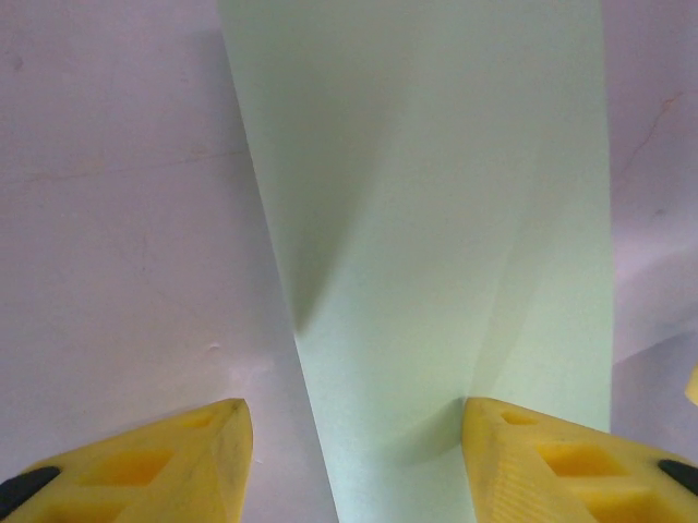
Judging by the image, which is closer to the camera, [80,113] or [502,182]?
[80,113]

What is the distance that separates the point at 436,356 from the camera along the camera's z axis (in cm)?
12.3

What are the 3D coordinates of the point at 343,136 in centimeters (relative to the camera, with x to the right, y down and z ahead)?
(-0.2, -2.8, 9.8)

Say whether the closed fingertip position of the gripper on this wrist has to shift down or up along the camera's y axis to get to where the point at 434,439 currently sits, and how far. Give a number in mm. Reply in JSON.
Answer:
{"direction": "down", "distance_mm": 19}

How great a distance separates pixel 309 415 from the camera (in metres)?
0.117

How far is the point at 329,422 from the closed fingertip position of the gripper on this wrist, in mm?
25

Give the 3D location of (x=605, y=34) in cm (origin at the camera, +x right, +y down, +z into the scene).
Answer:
(7.9, -7.0, 13.1)

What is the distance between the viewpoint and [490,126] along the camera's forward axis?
115mm

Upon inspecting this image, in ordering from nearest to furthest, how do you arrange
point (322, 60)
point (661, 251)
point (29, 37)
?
1. point (29, 37)
2. point (322, 60)
3. point (661, 251)

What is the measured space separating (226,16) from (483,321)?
0.104 m

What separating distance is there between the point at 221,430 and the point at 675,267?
0.196 meters

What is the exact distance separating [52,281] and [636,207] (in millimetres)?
183

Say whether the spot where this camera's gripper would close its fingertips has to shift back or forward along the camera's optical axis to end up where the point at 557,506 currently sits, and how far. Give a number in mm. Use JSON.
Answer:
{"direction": "back", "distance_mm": 40}

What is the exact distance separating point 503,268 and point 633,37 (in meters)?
0.087

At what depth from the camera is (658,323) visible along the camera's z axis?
7.34 inches

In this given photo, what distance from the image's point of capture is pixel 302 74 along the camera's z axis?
92 mm

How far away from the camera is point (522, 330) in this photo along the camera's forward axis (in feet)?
0.461

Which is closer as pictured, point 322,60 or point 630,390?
point 322,60

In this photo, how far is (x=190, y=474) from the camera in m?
0.063

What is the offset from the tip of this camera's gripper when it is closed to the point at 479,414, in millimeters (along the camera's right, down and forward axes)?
(23, -5, -11)

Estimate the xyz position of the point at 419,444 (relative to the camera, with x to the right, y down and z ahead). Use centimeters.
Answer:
(2.1, 5.4, 12.6)

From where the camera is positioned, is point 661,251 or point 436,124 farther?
point 661,251

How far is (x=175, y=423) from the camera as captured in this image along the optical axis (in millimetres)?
79

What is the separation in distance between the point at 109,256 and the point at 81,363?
23mm

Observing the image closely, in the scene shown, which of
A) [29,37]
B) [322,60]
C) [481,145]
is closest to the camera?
[29,37]

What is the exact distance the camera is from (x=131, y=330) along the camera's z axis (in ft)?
0.299

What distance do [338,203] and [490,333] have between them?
0.217 feet
